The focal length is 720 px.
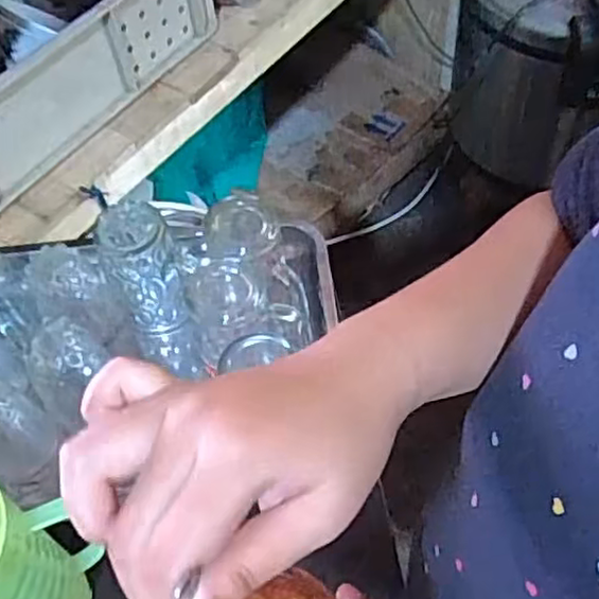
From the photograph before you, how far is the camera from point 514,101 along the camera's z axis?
1209 millimetres

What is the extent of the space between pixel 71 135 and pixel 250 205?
354 mm

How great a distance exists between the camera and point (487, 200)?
54.76 inches

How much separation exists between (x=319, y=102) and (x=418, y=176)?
28.4 cm

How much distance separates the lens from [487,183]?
1364 mm

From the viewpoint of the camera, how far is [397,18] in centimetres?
162.6

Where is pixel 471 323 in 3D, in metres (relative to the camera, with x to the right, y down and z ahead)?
(0.082, 0.011, 0.330)

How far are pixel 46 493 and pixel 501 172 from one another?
1.008 metres

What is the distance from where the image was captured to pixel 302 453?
243 millimetres

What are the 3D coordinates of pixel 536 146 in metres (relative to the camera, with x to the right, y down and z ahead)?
(0.443, -0.282, 1.286)

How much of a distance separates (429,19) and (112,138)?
878 millimetres

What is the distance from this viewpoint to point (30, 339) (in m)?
0.618

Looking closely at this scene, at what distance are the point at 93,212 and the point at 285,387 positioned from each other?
0.664m

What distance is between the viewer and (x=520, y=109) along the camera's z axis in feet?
4.010

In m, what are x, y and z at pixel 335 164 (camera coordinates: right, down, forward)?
(0.084, -0.285, 1.520)

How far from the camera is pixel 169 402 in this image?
255mm

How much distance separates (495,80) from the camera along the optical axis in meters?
1.171
